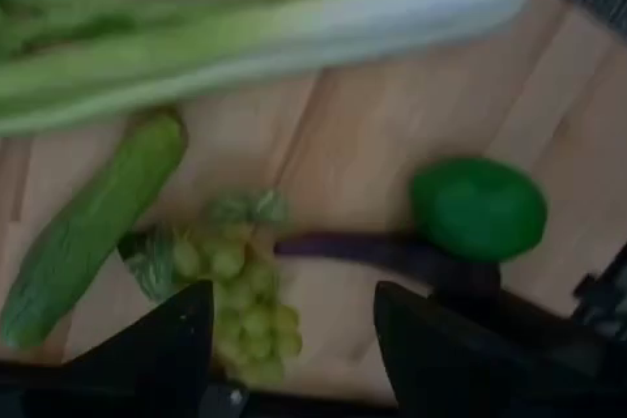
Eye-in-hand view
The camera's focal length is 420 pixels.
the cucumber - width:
3.3 cm
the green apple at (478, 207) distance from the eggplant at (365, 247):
7.5 cm
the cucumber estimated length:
16.0 cm
